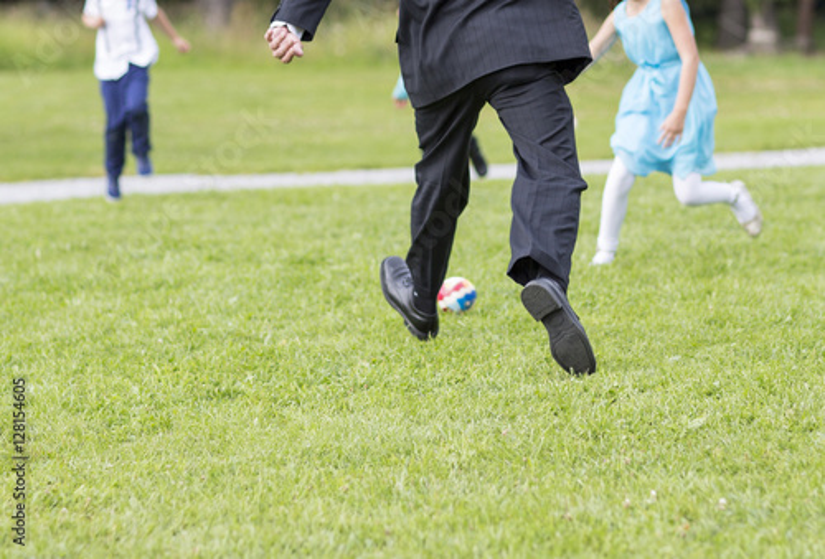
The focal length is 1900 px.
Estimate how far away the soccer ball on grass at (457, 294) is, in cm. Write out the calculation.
Opposite edges: (437, 295), (477, 295)
Actual size ≈ 18.5 cm
Size in the image = 477 - 437 = 40 px
Distance = focal length · actual size / size in the image = 1900 · 18.5 / 40 = 878.8 cm
